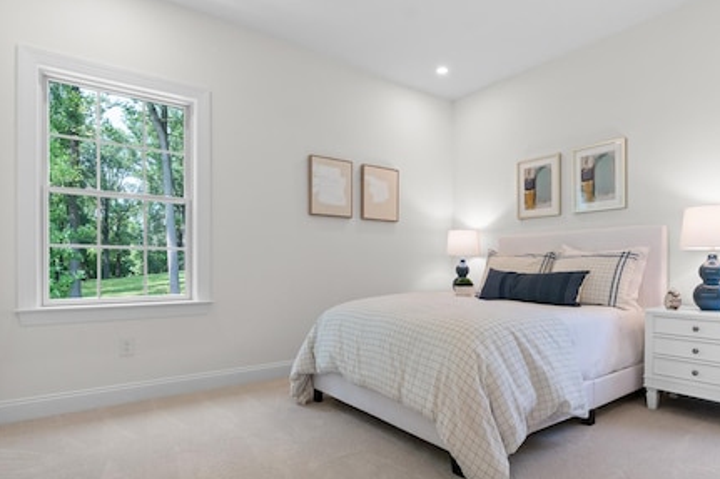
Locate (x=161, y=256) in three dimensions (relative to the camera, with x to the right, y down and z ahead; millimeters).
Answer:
(-1443, 118, 3449)

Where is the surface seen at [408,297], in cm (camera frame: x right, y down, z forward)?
(34, 40, 317)

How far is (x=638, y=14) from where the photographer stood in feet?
10.9

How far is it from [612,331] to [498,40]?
248 cm

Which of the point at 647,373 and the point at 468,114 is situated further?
the point at 468,114

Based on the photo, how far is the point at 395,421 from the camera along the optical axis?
7.87 feet

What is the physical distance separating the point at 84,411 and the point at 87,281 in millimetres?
818

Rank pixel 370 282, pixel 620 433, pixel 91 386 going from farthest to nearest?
1. pixel 370 282
2. pixel 91 386
3. pixel 620 433

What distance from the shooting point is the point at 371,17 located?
3.48 m

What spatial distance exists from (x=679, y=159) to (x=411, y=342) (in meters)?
2.50

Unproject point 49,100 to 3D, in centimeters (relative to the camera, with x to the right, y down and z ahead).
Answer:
(-196, -88, 302)

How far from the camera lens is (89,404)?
3.01 metres

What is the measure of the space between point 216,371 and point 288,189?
152cm

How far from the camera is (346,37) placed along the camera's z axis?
380 cm

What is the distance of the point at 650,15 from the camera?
333 centimetres

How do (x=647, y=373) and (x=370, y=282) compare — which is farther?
(x=370, y=282)

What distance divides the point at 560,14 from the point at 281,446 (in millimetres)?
3464

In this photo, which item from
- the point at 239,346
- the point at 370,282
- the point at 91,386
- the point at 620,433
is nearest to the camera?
the point at 620,433

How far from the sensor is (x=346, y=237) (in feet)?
13.9

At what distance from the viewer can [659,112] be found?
334cm

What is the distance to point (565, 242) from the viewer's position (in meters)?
3.80

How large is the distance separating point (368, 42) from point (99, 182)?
233 centimetres
